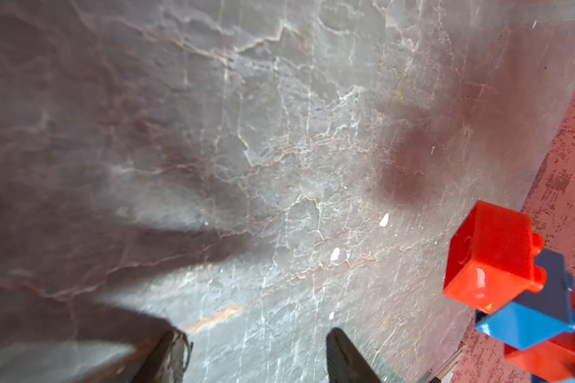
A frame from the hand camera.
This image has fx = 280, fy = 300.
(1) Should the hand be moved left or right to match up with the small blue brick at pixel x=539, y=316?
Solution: Right.
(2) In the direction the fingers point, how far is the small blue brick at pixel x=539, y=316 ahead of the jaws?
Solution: 1.4 centimetres or so.
